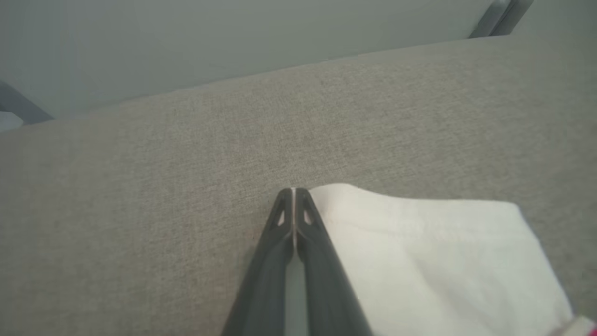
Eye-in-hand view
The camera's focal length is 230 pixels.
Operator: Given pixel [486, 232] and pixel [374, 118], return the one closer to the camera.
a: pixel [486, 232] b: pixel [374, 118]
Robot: a
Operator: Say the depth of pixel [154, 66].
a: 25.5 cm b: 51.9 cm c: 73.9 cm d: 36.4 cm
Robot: d
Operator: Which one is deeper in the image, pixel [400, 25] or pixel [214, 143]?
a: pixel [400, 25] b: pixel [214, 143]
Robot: a
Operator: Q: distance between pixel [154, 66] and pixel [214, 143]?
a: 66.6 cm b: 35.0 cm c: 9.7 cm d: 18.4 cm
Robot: b
